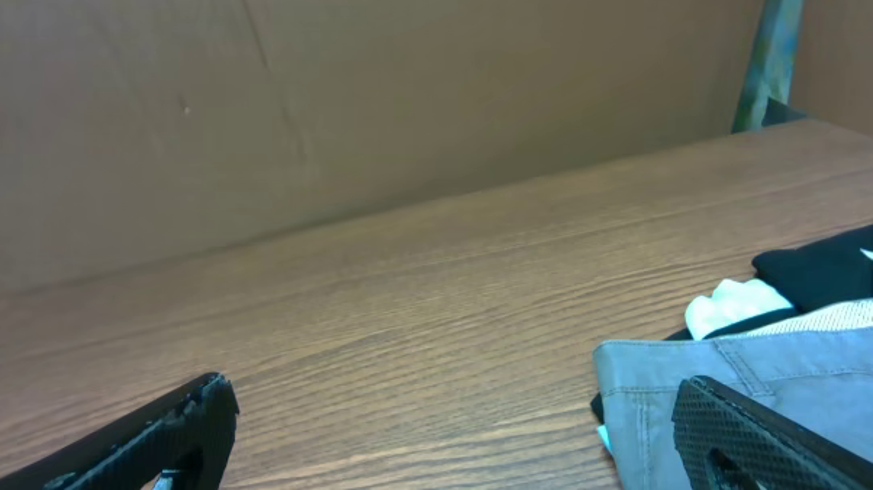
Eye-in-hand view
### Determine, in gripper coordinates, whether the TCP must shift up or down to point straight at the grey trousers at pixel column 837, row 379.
Down

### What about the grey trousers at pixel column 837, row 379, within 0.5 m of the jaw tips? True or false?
True

